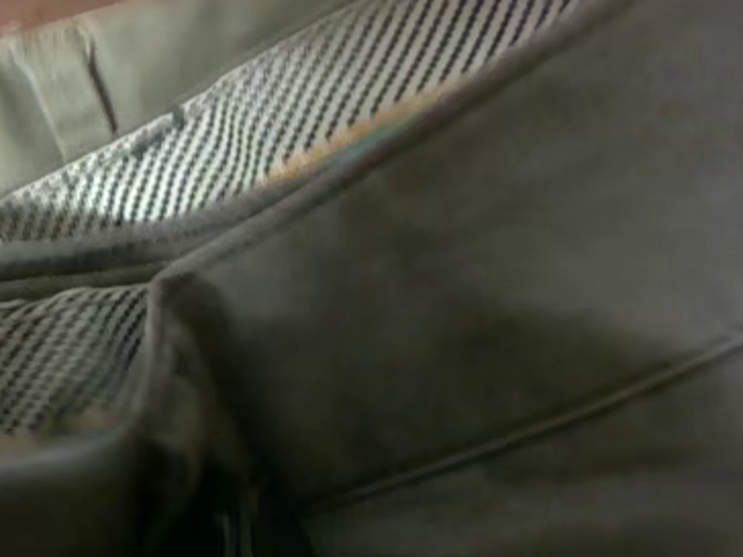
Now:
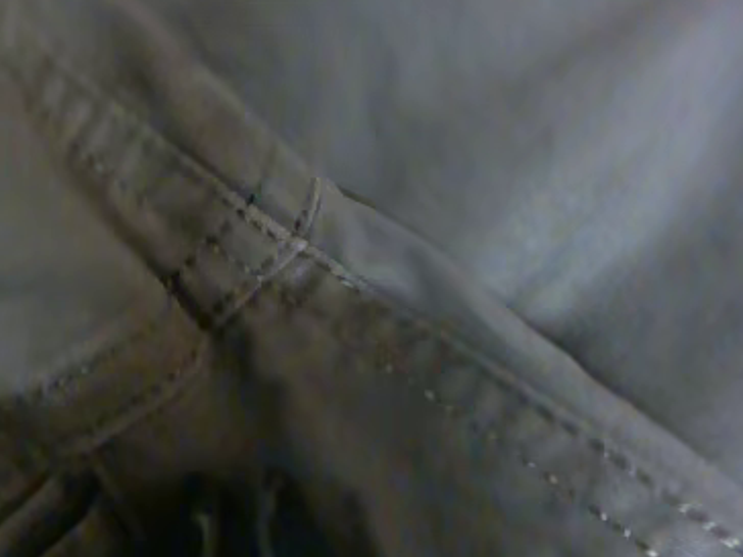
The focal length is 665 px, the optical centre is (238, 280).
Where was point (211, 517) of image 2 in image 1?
on the gripper
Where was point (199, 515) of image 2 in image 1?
on the gripper
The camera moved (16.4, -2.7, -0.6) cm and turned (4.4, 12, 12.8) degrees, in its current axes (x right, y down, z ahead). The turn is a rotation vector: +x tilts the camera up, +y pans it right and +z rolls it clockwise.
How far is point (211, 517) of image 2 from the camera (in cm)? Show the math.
Same point in image 1: it moves with the camera, so can't triangulate
Depth by eye ≈ 8.4 cm
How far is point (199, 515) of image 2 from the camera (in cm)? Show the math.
Same point in image 1: it moves with the camera, so can't triangulate
Depth by eye ≈ 8.1 cm
